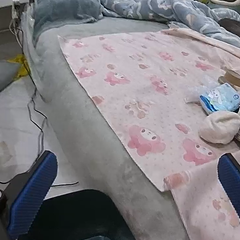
Which of the spot at x=4, y=46 and the bed at x=85, y=122 is at the front, depth-wise? Reply in plain English. -> Looks like the bed at x=85, y=122.
what depth is the spot at x=42, y=46 at
Reply in plain English. -> Maybe 31.6 inches.
What's the depth to the spot at x=22, y=159? Reply in plain English. -> Somewhere near 31.7 inches.
Who's closer to the camera, the spot at x=90, y=7 or the spot at x=28, y=158? Reply in plain English. -> The spot at x=28, y=158, by the look of it.
How far would I have to move to get from the spot at x=4, y=46 to the bed at x=85, y=122 in a straight line? Reply in plain English. -> I'd say 63.0 inches.
